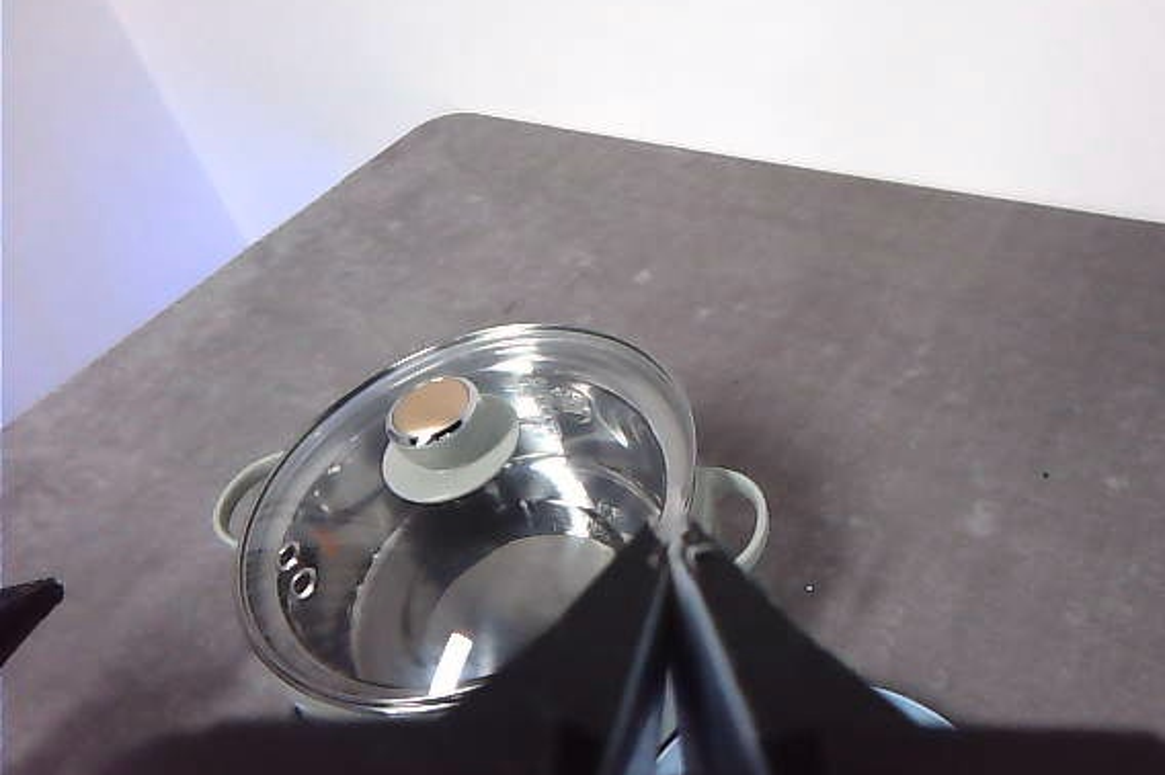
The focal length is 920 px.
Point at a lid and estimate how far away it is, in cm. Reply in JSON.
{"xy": [489, 443], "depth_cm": 43.6}
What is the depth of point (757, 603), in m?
0.102
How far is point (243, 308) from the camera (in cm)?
87.4
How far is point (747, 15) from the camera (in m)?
0.823
